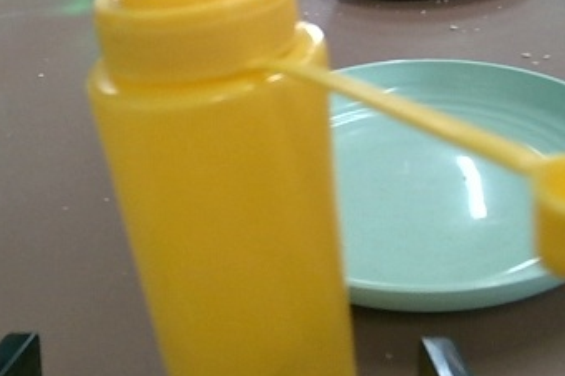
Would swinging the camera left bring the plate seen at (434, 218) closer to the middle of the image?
No.

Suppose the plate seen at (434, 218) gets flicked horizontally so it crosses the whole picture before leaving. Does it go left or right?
Left.

